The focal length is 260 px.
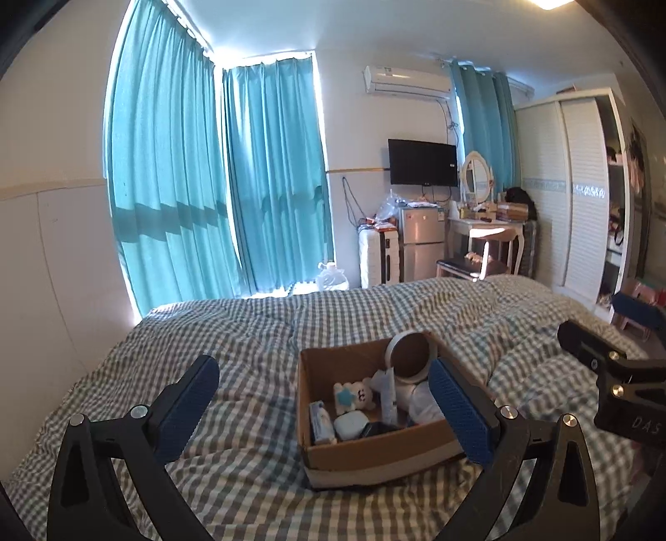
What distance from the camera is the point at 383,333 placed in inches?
22.18

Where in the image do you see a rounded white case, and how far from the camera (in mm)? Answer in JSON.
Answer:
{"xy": [349, 425], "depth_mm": 325}

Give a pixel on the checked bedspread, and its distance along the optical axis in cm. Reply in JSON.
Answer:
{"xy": [249, 333], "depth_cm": 59.5}

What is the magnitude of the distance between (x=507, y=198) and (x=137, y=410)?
314.4cm

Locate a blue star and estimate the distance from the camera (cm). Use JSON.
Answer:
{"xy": [344, 396], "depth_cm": 35.9}

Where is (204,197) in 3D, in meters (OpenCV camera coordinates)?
(-0.853, -0.630, 1.633)

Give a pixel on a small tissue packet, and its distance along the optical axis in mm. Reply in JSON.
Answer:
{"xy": [321, 422], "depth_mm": 301}

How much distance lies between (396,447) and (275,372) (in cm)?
29.0

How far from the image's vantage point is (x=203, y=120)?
1506mm

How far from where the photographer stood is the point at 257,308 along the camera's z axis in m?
0.757

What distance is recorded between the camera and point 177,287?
1229 mm

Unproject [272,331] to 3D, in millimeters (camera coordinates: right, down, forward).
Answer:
(-125, 113, 612)

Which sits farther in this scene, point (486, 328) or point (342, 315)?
point (342, 315)

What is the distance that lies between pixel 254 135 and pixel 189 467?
2.537 metres

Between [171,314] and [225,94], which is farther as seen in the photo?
[225,94]

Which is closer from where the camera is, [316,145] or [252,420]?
[252,420]

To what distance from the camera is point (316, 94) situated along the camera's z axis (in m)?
1.993

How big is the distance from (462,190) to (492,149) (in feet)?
2.349

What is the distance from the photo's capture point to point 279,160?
7.232 feet

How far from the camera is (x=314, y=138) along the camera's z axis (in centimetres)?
216.2

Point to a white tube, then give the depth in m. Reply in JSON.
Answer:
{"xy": [388, 395], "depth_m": 0.333}

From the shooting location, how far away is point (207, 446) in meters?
0.260
